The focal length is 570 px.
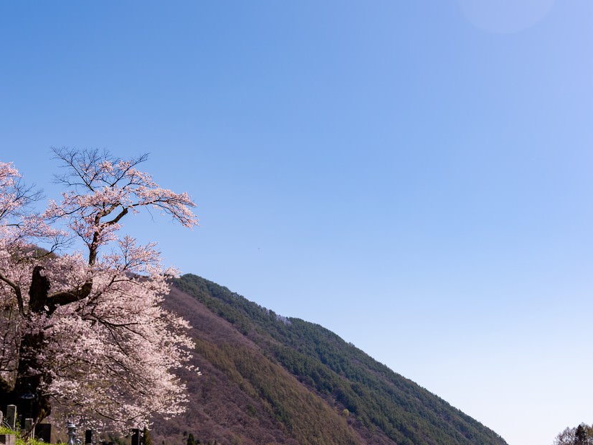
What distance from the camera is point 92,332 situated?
18868mm

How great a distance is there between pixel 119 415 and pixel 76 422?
2.77 meters

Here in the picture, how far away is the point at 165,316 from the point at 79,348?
571cm

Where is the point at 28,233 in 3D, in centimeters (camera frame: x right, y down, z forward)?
(-1014, 46, 2089)

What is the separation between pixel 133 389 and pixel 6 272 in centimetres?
655

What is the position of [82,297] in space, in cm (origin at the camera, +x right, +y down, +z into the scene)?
(-737, 259, 1892)

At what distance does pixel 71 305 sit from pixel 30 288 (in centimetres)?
171

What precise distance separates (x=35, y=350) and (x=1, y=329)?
5281mm

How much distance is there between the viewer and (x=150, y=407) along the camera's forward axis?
21.3 m

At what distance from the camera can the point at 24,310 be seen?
60.8 ft

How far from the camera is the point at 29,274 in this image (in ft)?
69.1

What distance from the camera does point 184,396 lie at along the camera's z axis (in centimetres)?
2391

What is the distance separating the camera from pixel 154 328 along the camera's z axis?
20.7 m

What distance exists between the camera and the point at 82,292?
18863 mm

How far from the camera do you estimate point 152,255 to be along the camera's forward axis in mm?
20847

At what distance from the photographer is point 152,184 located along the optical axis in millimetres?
20729

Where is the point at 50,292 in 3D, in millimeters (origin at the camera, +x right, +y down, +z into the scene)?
(-9048, 2576, 20097)

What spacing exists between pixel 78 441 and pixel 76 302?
8.71 metres
